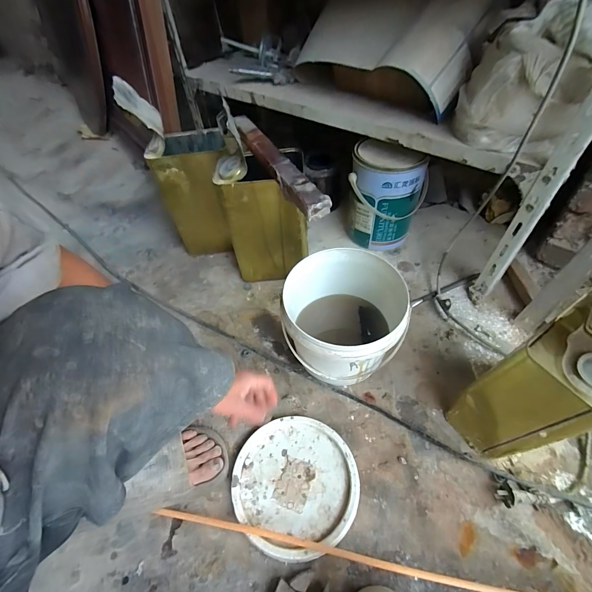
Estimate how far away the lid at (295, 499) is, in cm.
50.4
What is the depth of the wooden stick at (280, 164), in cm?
55.6
